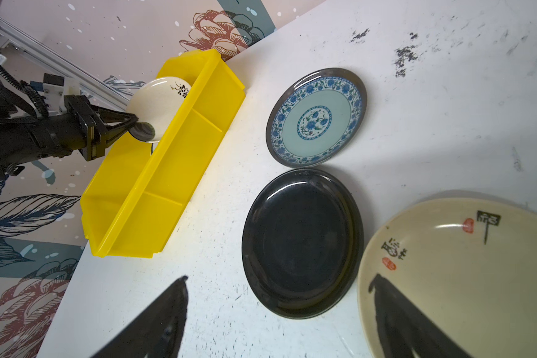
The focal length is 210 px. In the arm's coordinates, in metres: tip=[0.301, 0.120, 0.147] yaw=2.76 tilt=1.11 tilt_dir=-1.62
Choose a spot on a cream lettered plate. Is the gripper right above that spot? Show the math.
Cream lettered plate: at (467, 276)
Spot straight below the gripper: (356, 297)
Gap right in the image ~ 0.082 m
Gap up in the image ~ 0.013 m
Image right, in the arm's axes = (cos(yaw), sin(yaw)) = (cos(2.76), sin(2.76)) = (-0.928, 0.372)
Image up, in the arm's axes = (-sin(yaw), cos(yaw)) = (-0.372, -0.928)
Move = gap right * image right + gap up * image up = 0.082 * (-0.928, 0.372) + 0.013 * (-0.372, -0.928) = (-0.081, 0.018) m
New position = tip + move = (0.301, 0.120) + (-0.081, 0.018) = (0.220, 0.138) m
Length of the move = sqrt((-0.081)**2 + 0.018**2) = 0.083 m
Lined up (within 0.02 m)? 0.083 >= 0.02, so no
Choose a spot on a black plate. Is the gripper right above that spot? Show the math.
Black plate: at (301, 244)
Spot straight below the gripper: (356, 297)
Gap right in the image ~ -0.056 m
Gap up in the image ~ 0.052 m
Image right, in the arm's axes = (cos(yaw), sin(yaw)) = (cos(2.76), sin(2.76)) = (-0.928, 0.372)
Image up, in the arm's axes = (-sin(yaw), cos(yaw)) = (-0.372, -0.928)
Move = gap right * image right + gap up * image up = -0.056 * (-0.928, 0.372) + 0.052 * (-0.372, -0.928) = (0.033, -0.069) m
New position = tip + move = (0.301, 0.120) + (0.033, -0.069) = (0.334, 0.051) m
Length of the move = sqrt(0.033**2 + (-0.069)**2) = 0.076 m
Lined up (within 0.02 m)? 0.076 >= 0.02, so no
